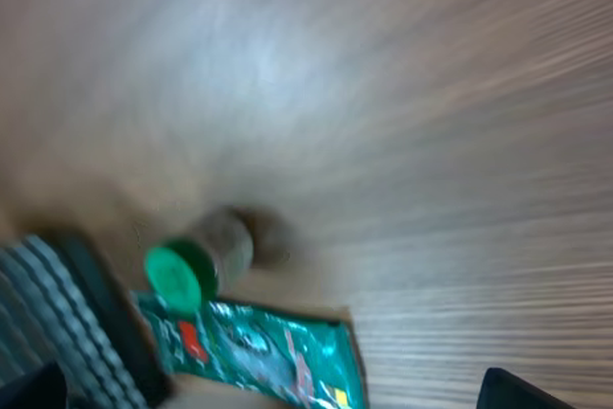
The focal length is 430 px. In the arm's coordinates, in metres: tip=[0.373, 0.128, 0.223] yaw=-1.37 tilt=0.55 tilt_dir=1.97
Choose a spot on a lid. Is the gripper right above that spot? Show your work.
Lid: pixel (179, 265)
Spot straight below the gripper: (465, 123)
Offset right in the image ≈ -0.183 m
Offset up in the image ≈ -0.127 m
Image right, in the arm's axes = (cos(yaw), sin(yaw)) = (cos(-1.37), sin(-1.37)) = (0.199, -0.980)
Image up, in the arm's axes = (-sin(yaw), cos(yaw)) = (0.980, 0.199)
Move = offset right × image right + offset up × image up = -0.183 × (0.199, -0.980) + (-0.127) × (0.980, 0.199) = (-0.161, 0.154) m
Target = tip + move = (0.373, 0.128) + (-0.161, 0.154) = (0.212, 0.282) m
Distance to move = √((-0.161)² + 0.154²) = 0.223 m
Lined up (within 0.02 m)? 0.223 ≥ 0.02, so no
